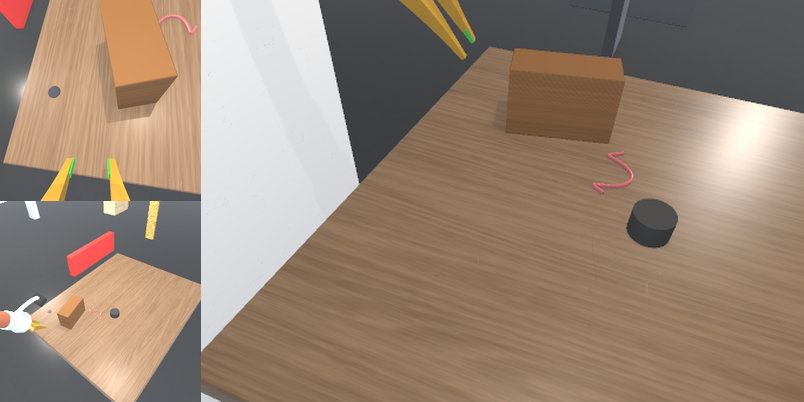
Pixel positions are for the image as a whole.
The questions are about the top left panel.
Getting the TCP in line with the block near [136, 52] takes 45 mm to the right and 103 mm up.
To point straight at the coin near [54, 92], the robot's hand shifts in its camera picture up.
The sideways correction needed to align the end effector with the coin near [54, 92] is 70 mm to the left.
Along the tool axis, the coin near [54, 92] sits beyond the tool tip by 115 mm.
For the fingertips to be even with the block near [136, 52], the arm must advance 32 mm.
